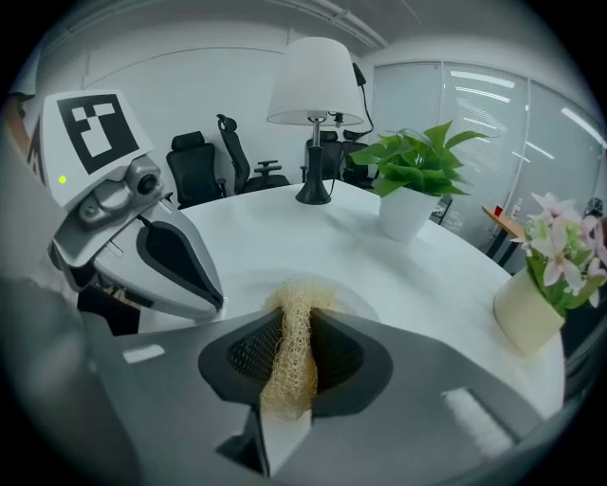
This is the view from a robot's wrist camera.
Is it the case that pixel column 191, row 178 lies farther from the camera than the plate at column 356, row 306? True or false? true
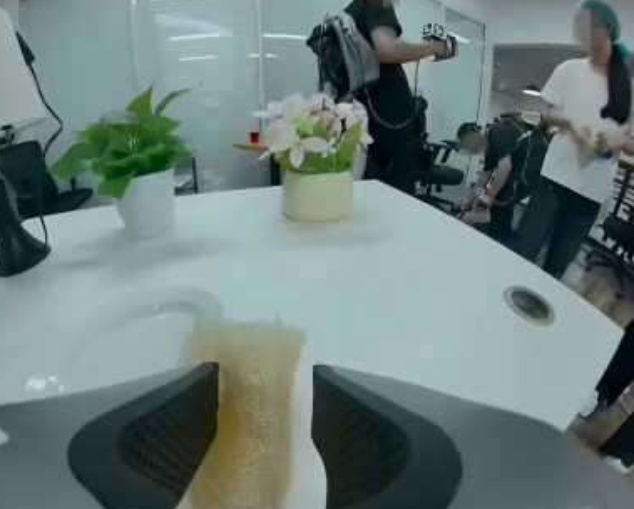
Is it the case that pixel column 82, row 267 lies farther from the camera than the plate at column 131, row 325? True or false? true
